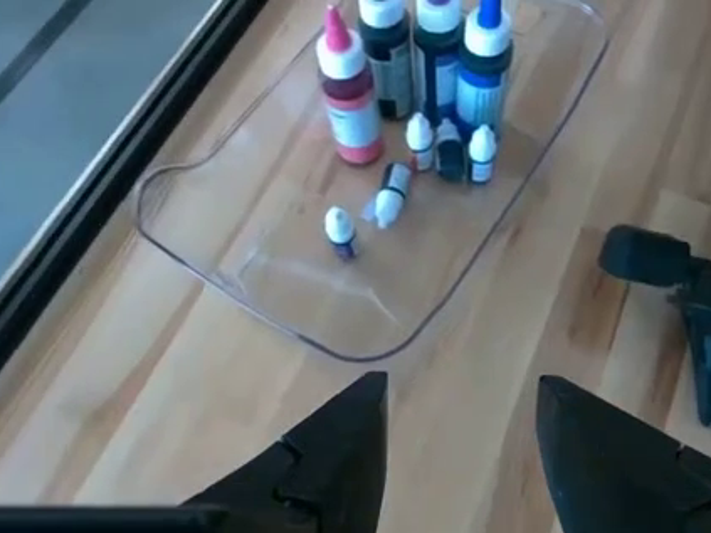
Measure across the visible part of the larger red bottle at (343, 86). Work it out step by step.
Actual size ≈ 3.1 cm
Edges: (322, 91), (372, 80)
Apparent size = √((372 − 322)² + (91 − 80)²) = 51 px
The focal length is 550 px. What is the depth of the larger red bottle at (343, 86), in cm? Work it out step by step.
Distance from the camera = focal length × actual size / apparent size = 550 × 3.1 / 51 = 33.4 cm
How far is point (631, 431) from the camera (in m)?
0.08
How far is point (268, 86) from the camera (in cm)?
44.0
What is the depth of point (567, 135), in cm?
41.3
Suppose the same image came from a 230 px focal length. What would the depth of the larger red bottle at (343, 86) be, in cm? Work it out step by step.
Distance from the camera = focal length × actual size / apparent size = 230 × 3.1 / 51 = 14.0 cm
